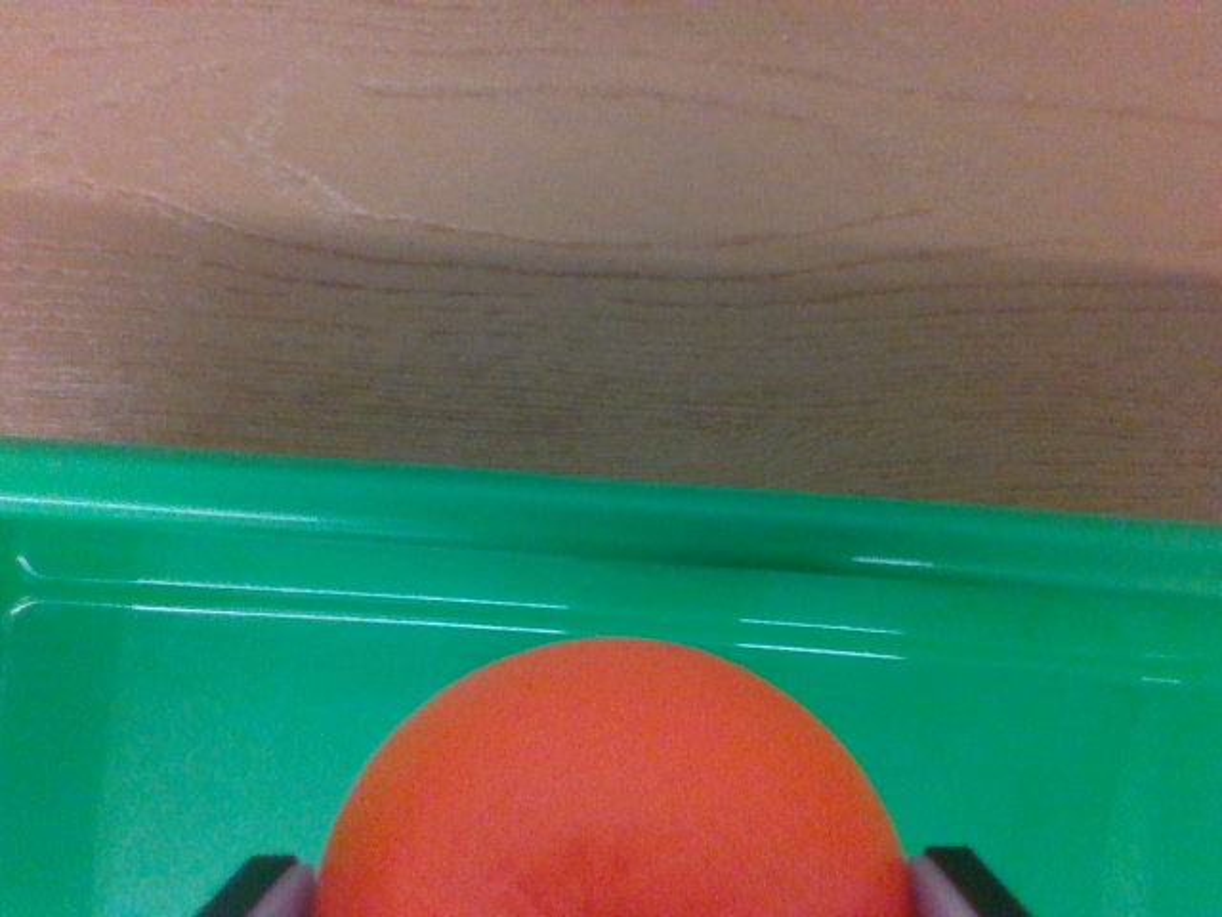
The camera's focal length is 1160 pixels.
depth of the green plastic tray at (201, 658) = 311 mm.
